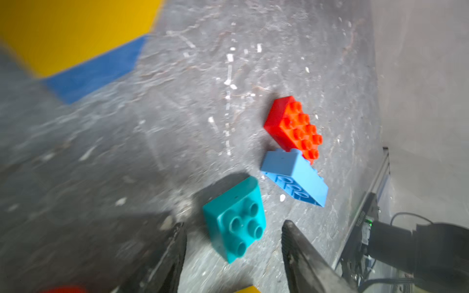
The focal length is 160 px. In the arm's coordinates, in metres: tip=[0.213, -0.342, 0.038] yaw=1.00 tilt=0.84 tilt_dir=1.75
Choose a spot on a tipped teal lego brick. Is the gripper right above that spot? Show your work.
Tipped teal lego brick: at (234, 220)
Where the gripper would land: (234, 232)
Gap right in the image ≈ 0.001 m
Gap up in the image ≈ 0.006 m
Image right, in the arm's axes = (cos(yaw), sin(yaw)) = (cos(1.00), sin(1.00)) = (0.540, 0.841)
Image up, in the arm's axes = (-sin(yaw), cos(yaw)) = (-0.841, 0.540)
Move = gap right · image right + gap up · image up = 0.001 · (0.540, 0.841) + 0.006 · (-0.841, 0.540) = (-0.005, 0.004) m
Target = tip + move = (0.213, -0.342) + (-0.005, 0.004) = (0.208, -0.338) m
Length of the move = √((-0.005)² + 0.004²) = 0.006 m
Lined up (within 0.02 m)? 0.006 < 0.02, so yes
